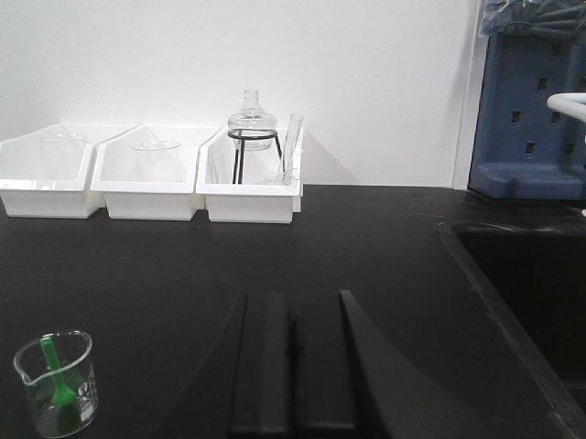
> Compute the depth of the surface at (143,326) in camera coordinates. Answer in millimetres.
Roughly 444 millimetres from the viewpoint.
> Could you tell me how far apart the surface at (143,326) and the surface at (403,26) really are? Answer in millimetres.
It's about 634 millimetres.
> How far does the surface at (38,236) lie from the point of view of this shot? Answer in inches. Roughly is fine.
The surface at (38,236) sits about 25 inches away.
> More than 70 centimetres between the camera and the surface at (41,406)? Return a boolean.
False
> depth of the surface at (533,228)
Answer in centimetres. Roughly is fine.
67 centimetres.
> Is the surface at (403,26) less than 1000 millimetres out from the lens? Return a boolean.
True
